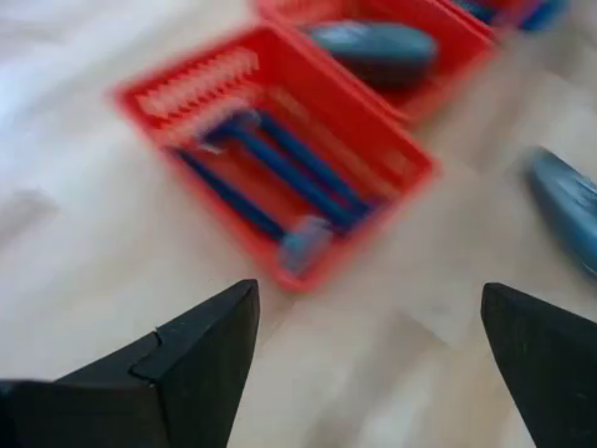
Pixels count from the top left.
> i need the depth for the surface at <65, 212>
10.2in.
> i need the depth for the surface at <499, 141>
13.5in.
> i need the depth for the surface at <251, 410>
8.6in.
